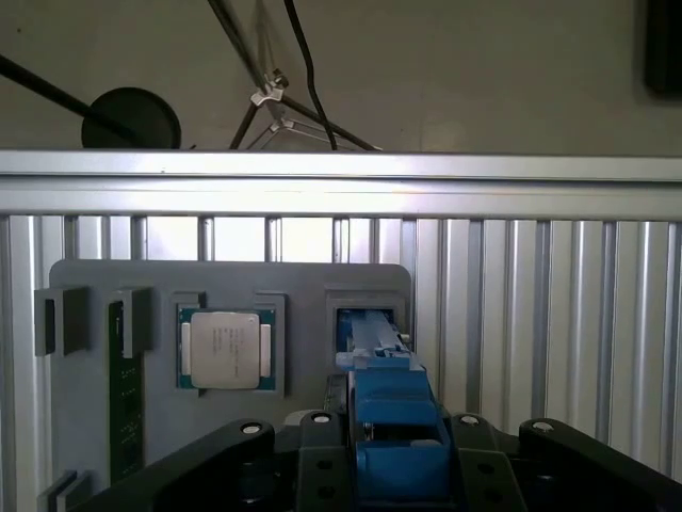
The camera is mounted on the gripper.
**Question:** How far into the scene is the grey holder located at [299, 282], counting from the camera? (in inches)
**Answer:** 9.5 inches.

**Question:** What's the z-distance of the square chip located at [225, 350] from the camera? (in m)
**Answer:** 0.230 meters.

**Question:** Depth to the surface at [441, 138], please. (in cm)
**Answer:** 104.6 centimeters.

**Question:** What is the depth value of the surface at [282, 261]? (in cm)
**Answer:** 25.1 centimeters.

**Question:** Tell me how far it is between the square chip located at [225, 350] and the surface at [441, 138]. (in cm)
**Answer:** 94.3 centimeters.

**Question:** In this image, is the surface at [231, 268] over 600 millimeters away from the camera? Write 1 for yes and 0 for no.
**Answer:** 0

